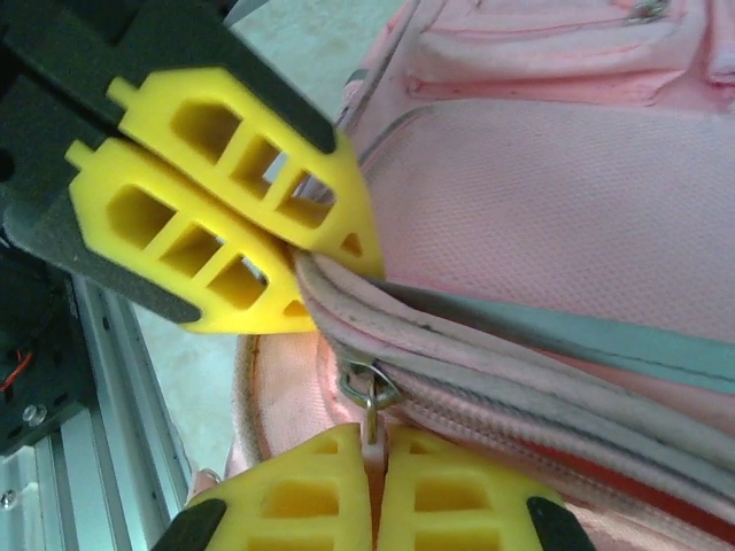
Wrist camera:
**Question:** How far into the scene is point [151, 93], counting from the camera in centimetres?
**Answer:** 7.6 centimetres from the camera.

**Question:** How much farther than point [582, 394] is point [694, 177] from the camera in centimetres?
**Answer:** Estimated 5.7 centimetres.

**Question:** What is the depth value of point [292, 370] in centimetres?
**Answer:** 11.3 centimetres, roughly.

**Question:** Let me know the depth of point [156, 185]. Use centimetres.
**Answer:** Somewhere near 8.3 centimetres.

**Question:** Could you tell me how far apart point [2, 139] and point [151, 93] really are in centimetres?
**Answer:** About 2.6 centimetres.

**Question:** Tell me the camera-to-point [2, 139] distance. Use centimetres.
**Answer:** The camera is 7.6 centimetres from point [2, 139].

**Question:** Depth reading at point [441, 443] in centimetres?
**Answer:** Estimated at 8.1 centimetres.

